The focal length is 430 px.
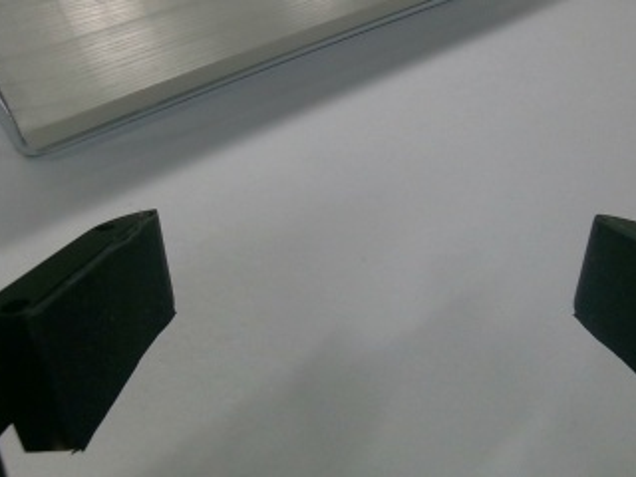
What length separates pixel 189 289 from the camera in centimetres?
15.8

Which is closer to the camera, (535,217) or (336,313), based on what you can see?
(336,313)

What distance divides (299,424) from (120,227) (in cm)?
7.8

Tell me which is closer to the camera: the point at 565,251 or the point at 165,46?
the point at 565,251

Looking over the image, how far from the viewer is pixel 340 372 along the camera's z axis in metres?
0.138

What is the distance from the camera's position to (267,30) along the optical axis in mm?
240

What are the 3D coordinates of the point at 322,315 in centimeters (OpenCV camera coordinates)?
(0.2, 2.7, 15.1)

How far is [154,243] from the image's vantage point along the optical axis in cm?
9.0

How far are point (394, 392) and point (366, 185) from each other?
90 millimetres

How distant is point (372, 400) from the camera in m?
0.132

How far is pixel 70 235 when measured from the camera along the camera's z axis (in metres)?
0.175

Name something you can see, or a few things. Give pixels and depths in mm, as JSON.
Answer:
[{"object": "basket", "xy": [32, 140], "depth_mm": 194}]

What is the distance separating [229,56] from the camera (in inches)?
8.82

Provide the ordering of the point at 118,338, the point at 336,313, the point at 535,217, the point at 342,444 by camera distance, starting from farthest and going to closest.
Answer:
the point at 535,217 → the point at 336,313 → the point at 342,444 → the point at 118,338

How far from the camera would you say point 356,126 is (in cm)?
21.4

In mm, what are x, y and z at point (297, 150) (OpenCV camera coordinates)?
(-9, -41, 203)

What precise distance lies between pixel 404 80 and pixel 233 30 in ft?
0.323

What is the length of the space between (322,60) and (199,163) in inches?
4.07
